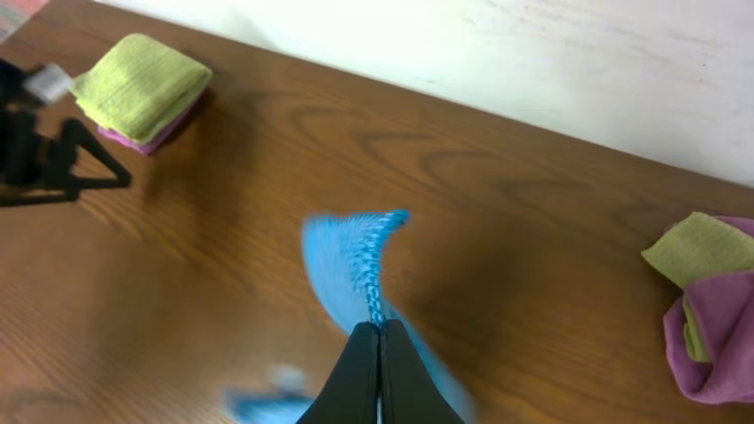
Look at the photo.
Operator: Is a small rightward camera yaw a good way to centre the purple cloth at <715, 383>?
Robot: yes
Operator: To reach the purple cloth at <715, 383> from the image centre, should the gripper move away from or towards the image's right edge?
Robot: towards
